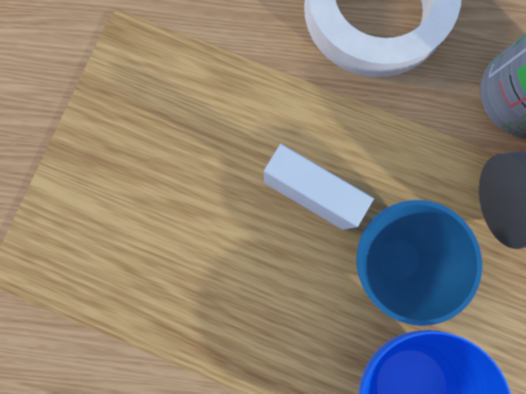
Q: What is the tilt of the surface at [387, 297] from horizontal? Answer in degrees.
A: 60
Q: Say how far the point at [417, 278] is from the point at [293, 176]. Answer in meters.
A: 0.124
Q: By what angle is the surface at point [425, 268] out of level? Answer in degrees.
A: 48
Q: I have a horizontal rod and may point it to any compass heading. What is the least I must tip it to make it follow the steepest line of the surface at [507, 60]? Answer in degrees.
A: 90
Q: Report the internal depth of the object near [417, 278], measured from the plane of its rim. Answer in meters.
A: 0.041
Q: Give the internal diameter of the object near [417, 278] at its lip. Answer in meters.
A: 0.074
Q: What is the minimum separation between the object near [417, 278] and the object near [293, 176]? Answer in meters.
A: 0.006
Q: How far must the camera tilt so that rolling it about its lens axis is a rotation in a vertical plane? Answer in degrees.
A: 83
